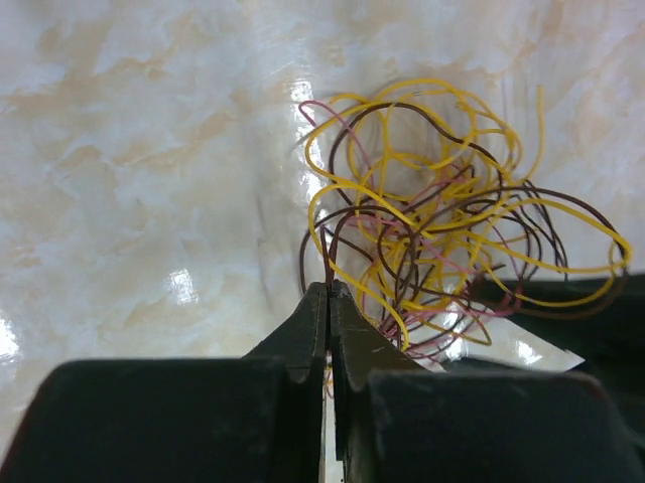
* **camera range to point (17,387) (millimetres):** 161
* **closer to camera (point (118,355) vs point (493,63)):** point (118,355)
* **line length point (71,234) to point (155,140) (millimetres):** 49
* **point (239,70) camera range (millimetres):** 158
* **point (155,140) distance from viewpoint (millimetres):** 154
